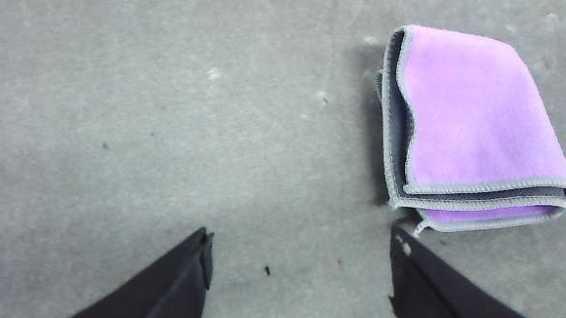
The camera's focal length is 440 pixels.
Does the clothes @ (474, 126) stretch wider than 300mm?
no
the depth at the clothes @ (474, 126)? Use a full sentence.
Measured from the camera, the clothes @ (474, 126) is 30.7cm away.
